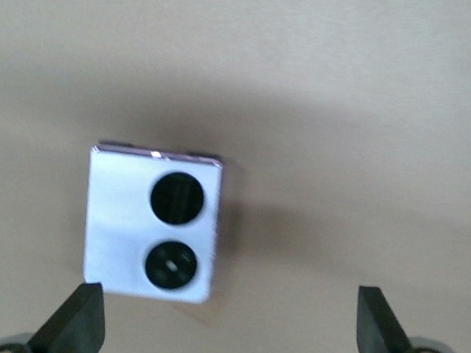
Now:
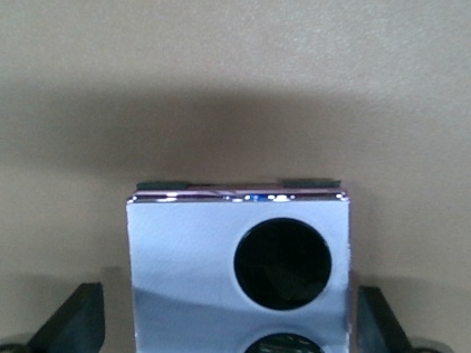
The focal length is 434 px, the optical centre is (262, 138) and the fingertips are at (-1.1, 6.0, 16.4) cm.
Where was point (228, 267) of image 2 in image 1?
[145, 196]
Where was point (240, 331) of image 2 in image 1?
[149, 236]
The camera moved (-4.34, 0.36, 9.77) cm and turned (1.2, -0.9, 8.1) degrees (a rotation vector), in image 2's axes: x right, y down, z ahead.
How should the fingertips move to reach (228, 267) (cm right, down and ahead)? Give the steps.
In image 1: (145, 196)
Lens distortion: small
Without the rotation = (145, 196) rotated by (-1.2, 0.9, -8.1) degrees = (162, 220)
Parallax in x = 162 - 228 = -66 px
Pixels from centre = 162 - 262 = -100 px
Depth = (focal length × move right - pixels from centre × move ahead) / parallax = (434 × (-4.34) - (-100) × 9.77) / (-66) = (-1883.56 - (-977)) / (-66) = -906.56 / (-66) = 13.7 cm
Right of the camera = (x - centre x) × depth / focal length = (228 - 262) × 13.7 / 434 = -1.1 cm
Down from the camera = (y - centre y) × depth / focal length = (267 - 138) × 13.7 / 434 = 4.1 cm
From the fingertips = (right, down, depth) - fingertips = (-1.1, 4.1, 13.7) - (-1.1, 6.0, 16.4) = (0.0, -1.9, -2.7) cm
Between the fingers? no
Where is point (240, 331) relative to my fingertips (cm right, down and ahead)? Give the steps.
In image 1: (149, 236)
Lens distortion: small
Without the rotation = (149, 236) rotated by (-1.2, 0.9, -8.1) degrees = (171, 260)
Parallax in y = 260 - 331 = -71 px
Pixels from centre = 260 - 138 = 122 px
Depth = (focal length × move down - pixels from centre × move ahead) / parallax = (434 × 0.36 - 122 × 9.77) / (-71) = (156.24 - 1191.94) / (-71) = -1035.7 / (-71) = 14.6 cm
Right of the camera = (x - centre x) × depth / focal length = (240 - 262) × 14.6 / 434 = -0.7 cm
Down from the camera = (y - centre y) × depth / focal length = (331 - 138) × 14.6 / 434 = 6.5 cm
From the fingertips = (right, down, depth) - fingertips = (-0.7, 6.5, 14.6) - (-1.1, 6.0, 16.4) = (0.4, 0.5, -1.8) cm
Between the fingers? yes
